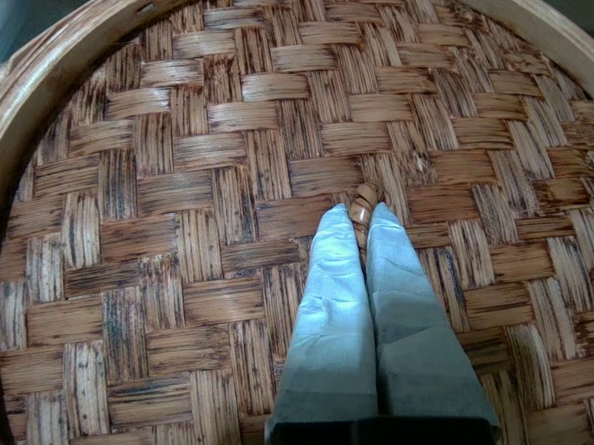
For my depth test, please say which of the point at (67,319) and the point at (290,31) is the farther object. the point at (290,31)
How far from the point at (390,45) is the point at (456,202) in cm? roughly 8.5 cm
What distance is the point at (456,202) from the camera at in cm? roughly 16.8 cm
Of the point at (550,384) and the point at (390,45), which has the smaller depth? the point at (550,384)
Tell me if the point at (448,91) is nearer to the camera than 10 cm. nope
